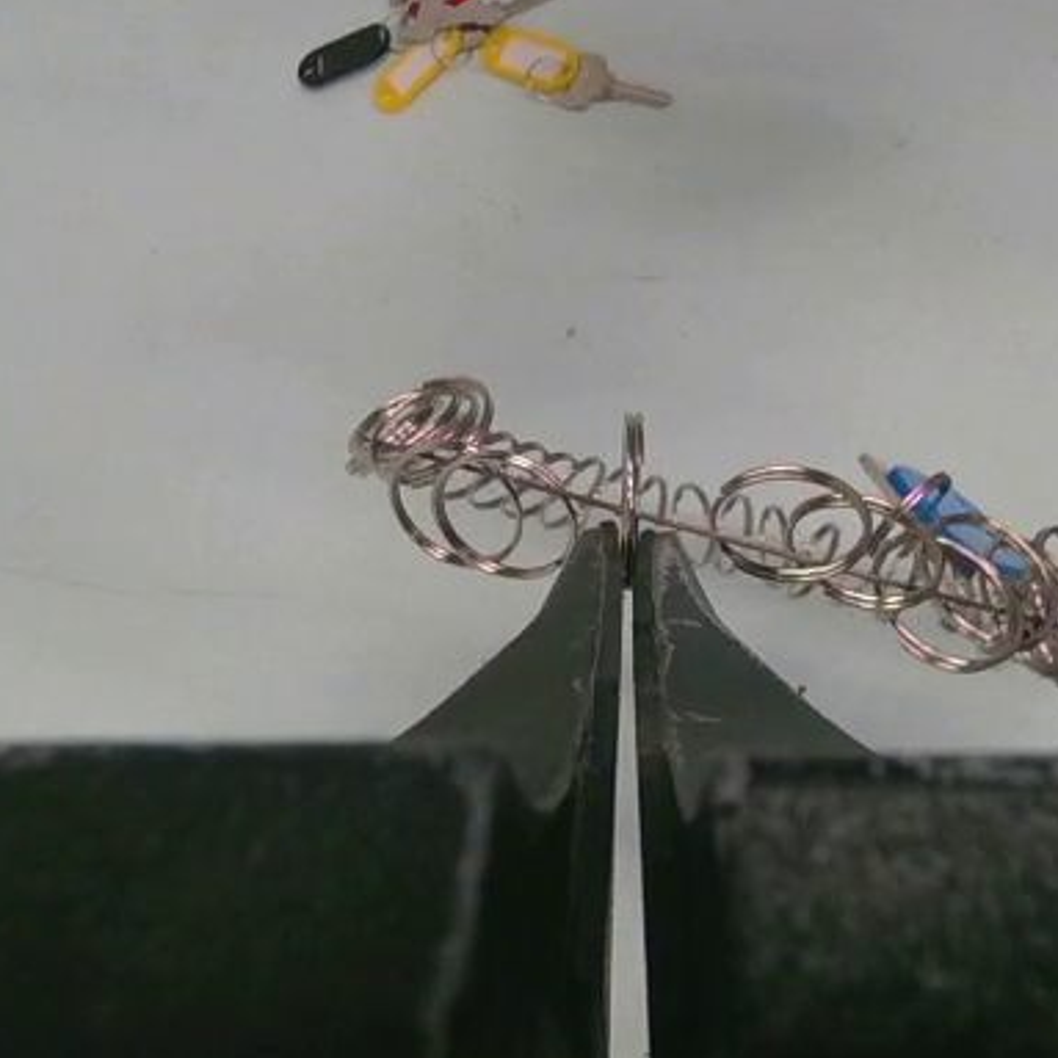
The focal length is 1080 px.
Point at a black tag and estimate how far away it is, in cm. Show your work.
Pixel: (366, 48)
Endpoints: (300, 79), (391, 34)
Size in the image = √((391 - 300)² + (79 - 34)²) = 102 px
Real size ≈ 4.8 cm
Depth = focal length · real size / size in the image = 1080 · 4.8 / 102 = 50.8 cm
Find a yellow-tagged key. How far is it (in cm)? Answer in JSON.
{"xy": [517, 56], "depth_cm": 46.6}
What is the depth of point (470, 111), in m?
0.469
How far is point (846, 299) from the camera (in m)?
0.401
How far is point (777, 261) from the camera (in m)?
0.412
